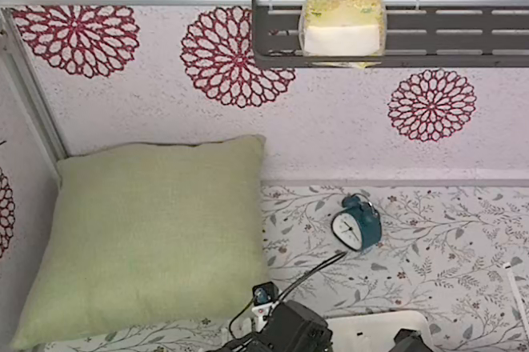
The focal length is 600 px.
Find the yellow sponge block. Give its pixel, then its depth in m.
(340, 26), 0.923 m
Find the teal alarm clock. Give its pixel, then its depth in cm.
(358, 222), 108.3 cm
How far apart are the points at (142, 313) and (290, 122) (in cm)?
46.9
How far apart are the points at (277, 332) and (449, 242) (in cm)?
57.5
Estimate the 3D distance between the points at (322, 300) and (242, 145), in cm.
35.0
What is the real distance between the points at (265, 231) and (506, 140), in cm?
52.5
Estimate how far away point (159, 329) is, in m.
1.02
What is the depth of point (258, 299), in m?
0.79
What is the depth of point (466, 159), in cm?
125.4
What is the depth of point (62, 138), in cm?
118.1
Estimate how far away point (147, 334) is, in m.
1.02
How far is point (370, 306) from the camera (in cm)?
105.2
